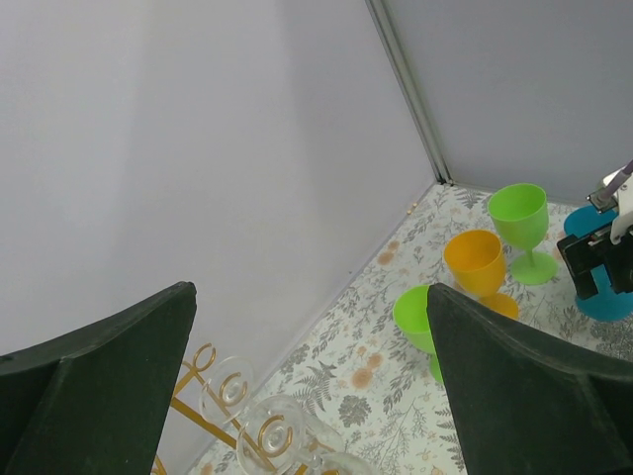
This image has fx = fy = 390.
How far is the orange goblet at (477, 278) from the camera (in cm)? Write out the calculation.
True span ≈ 7.1 cm
Edges: (458, 283), (506, 271)
Span in pixels = √((506 − 458)² + (283 − 271)²) = 49 px
Depth = focal length × true span / span in pixels = 390 × 7.1 / 49 = 56.5 cm
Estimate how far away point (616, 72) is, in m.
0.577
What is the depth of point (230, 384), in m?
0.393
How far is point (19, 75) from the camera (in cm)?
48.0
